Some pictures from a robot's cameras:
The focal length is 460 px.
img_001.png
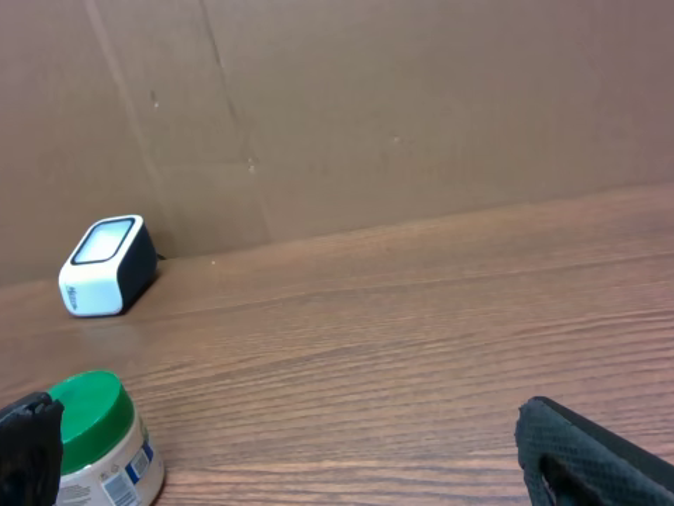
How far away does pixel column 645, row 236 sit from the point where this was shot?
I'd estimate 487 mm.
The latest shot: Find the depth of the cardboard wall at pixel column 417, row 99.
561 mm or so.
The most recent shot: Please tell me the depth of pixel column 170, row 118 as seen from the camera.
The camera is 587 mm from pixel column 170, row 118.
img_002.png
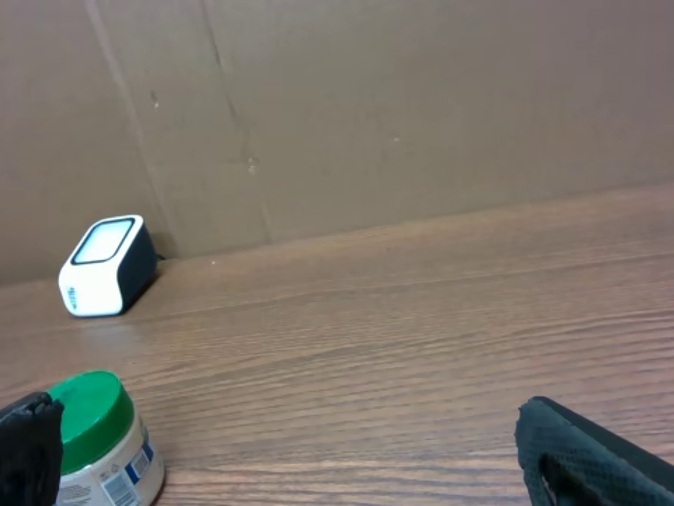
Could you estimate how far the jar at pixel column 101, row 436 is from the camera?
Close to 260 mm.
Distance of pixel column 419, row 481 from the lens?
That's 283 mm.
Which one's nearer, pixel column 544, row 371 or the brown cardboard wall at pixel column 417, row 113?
Looks like pixel column 544, row 371.
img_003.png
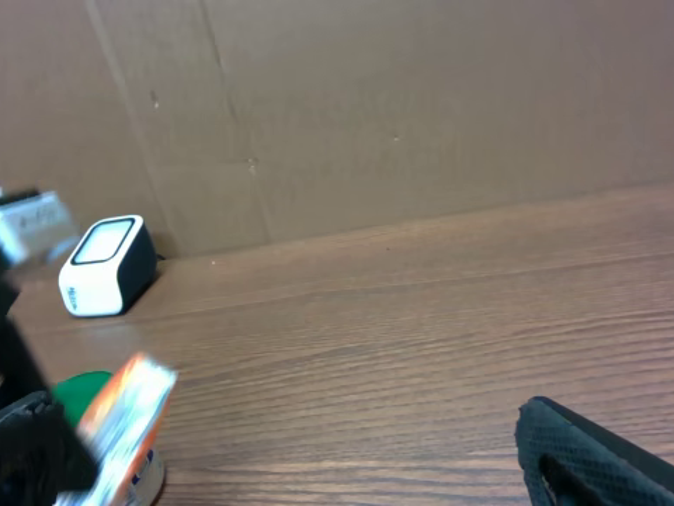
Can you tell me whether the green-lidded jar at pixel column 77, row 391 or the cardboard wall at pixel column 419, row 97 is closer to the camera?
the green-lidded jar
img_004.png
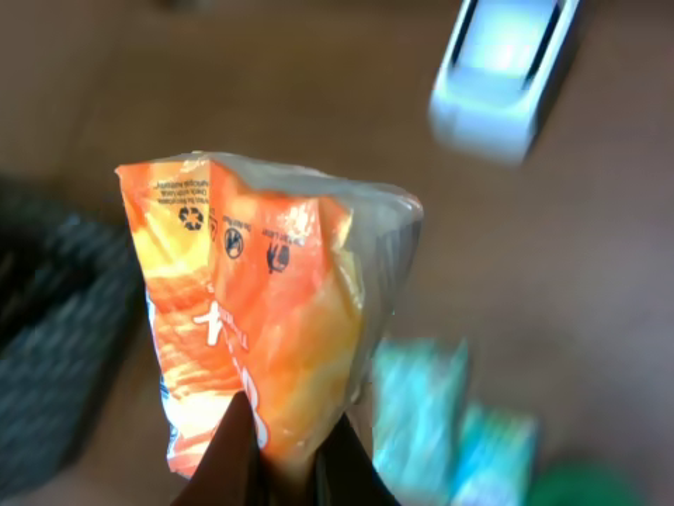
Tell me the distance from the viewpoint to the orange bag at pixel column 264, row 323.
It's roughly 73 mm from the lens.
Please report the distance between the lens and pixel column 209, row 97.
Depth: 637 mm.
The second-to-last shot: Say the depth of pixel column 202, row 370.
417 mm.
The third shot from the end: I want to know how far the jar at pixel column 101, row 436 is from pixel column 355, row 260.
My estimate is 355 mm.
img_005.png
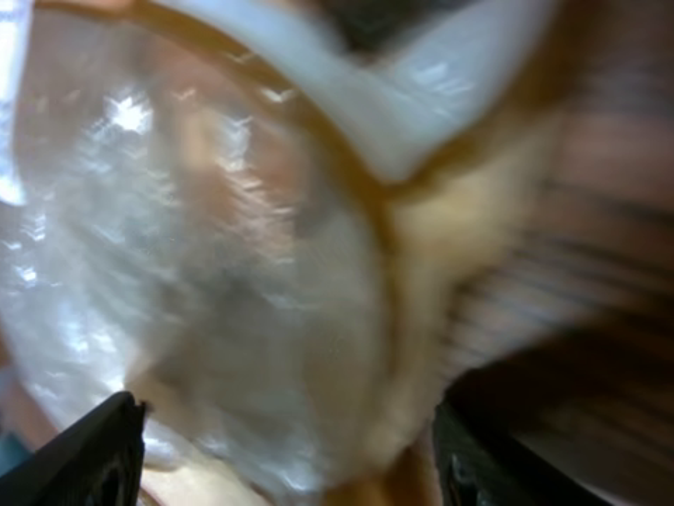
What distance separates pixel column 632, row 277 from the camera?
Around 67 mm.
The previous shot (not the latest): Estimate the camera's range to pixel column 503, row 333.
Roughly 394 mm from the viewpoint.
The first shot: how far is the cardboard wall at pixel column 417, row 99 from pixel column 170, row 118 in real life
About 319 mm, straight-line.
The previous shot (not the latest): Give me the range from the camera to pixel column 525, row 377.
I'd say 378 mm.
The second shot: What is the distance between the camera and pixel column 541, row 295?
Looks like 431 mm.
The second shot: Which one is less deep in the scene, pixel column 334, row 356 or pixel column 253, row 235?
I'd say pixel column 334, row 356.
